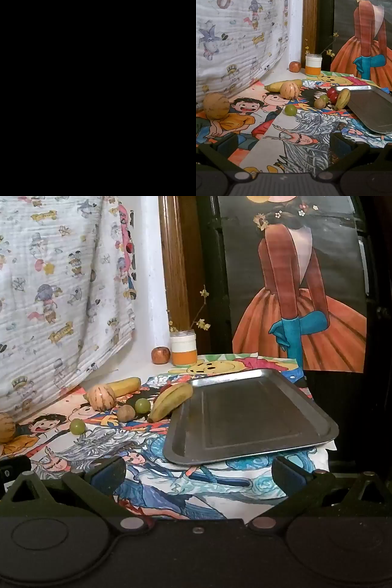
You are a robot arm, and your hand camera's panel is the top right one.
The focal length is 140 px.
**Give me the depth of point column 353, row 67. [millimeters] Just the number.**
939

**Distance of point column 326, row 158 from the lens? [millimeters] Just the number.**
180

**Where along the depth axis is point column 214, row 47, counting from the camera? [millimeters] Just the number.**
226

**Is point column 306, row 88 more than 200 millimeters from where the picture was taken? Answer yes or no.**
yes

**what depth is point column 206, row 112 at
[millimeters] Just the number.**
222

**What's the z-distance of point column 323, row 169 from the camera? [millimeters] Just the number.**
162

